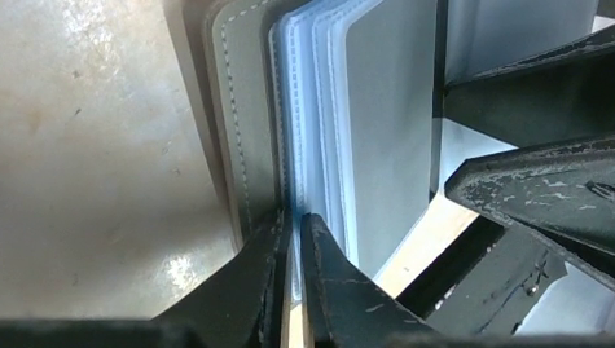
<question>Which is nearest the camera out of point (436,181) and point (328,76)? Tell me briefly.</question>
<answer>That would be point (328,76).</answer>
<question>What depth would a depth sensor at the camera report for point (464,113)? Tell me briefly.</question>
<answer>Somewhere near 18.0 centimeters.</answer>
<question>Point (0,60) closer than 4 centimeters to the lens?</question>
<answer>Nope</answer>
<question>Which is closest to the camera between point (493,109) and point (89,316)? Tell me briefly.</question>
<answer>Point (89,316) is the nearer one.</answer>
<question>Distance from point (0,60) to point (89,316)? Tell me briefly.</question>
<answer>About 6.0 centimeters apart.</answer>
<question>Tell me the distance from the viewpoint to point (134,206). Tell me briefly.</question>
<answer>It's roughly 11.9 centimeters from the lens.</answer>
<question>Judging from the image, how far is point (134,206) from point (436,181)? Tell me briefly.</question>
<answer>My estimate is 11.7 centimeters.</answer>
